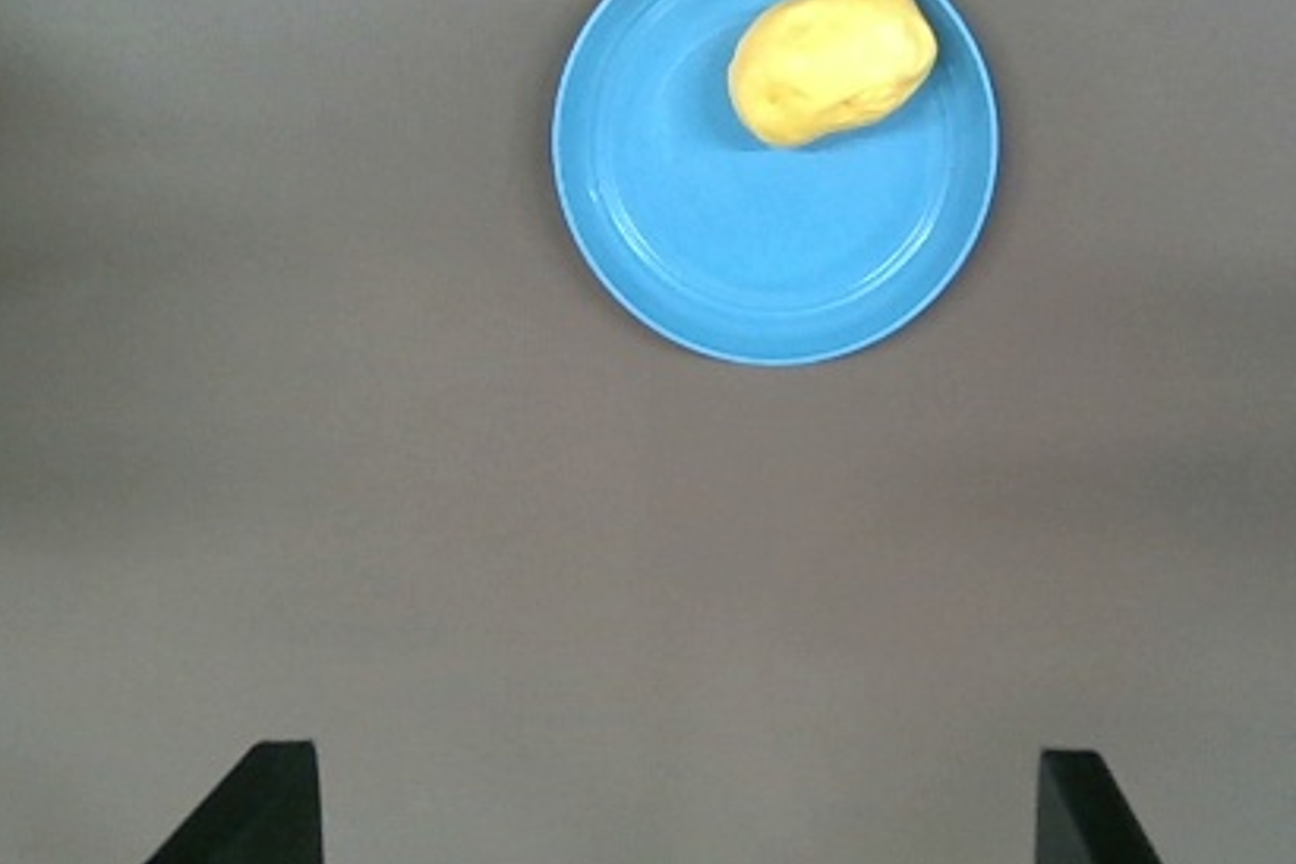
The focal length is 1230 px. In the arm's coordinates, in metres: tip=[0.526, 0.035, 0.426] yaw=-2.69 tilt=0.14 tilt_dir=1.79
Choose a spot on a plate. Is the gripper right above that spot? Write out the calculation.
Plate: pixel (733, 222)
Spot straight below the gripper: (765, 240)
Offset right in the image ≈ -0.015 m
Offset up in the image ≈ 0.008 m
Image right, in the arm's axes = (cos(yaw), sin(yaw)) = (cos(-2.69), sin(-2.69)) = (-0.900, -0.436)
Image up, in the arm's axes = (-sin(yaw), cos(yaw)) = (0.436, -0.900)
Move = offset right × image right + offset up × image up = -0.015 × (-0.900, -0.436) + 0.008 × (0.436, -0.900) = (0.017, -0.001) m
Target = tip + move = (0.526, 0.035) + (0.017, -0.001) = (0.543, 0.034) m
Length of the move = √(0.017² + (-0.001)²) = 0.017 m
Lined up (within 0.02 m)? 0.017 < 0.02, so yes
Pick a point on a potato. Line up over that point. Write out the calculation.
Potato: pixel (830, 58)
Spot straight below the gripper: (765, 240)
Offset right in the image ≈ 0.029 m
Offset up in the image ≈ 0.084 m
Image right, in the arm's axes = (cos(yaw), sin(yaw)) = (cos(-2.69), sin(-2.69)) = (-0.900, -0.436)
Image up, in the arm's axes = (-sin(yaw), cos(yaw)) = (0.436, -0.900)
Move = offset right × image right + offset up × image up = 0.029 × (-0.900, -0.436) + 0.084 × (0.436, -0.900) = (0.011, -0.088) m
Target = tip + move = (0.526, 0.035) + (0.011, -0.088) = (0.537, -0.053) m
Length of the move = √(0.011² + (-0.088)²) = 0.089 m
Lined up already (within 0.02 m)? 0.089 ≥ 0.02, so no
